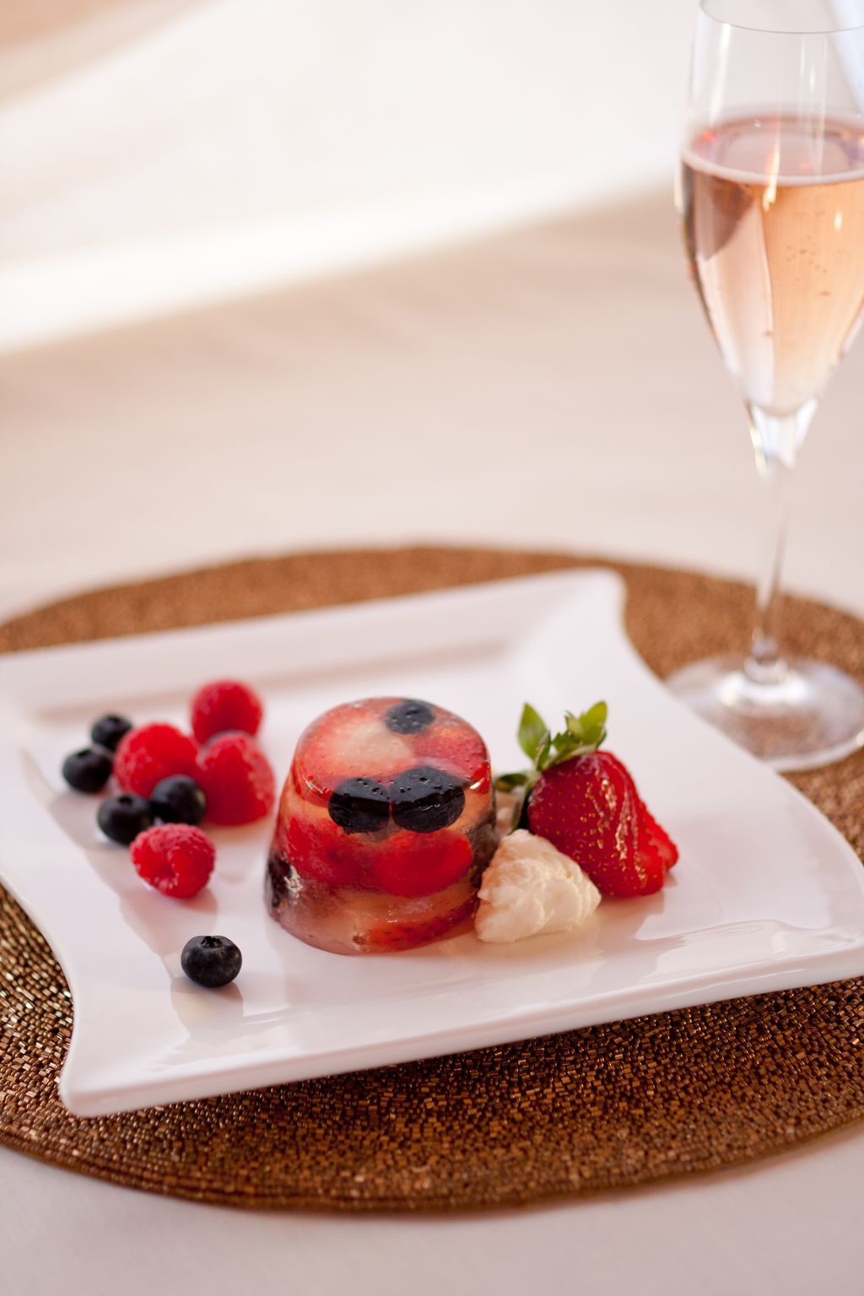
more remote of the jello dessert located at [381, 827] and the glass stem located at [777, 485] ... The glass stem
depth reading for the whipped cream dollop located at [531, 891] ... 63.9 centimeters
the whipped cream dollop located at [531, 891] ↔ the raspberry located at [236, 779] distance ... 11.7 centimeters
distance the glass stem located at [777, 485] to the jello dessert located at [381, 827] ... 20.6 centimeters
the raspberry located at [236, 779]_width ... 2.2 centimeters
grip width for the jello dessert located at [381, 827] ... 6.1 centimeters
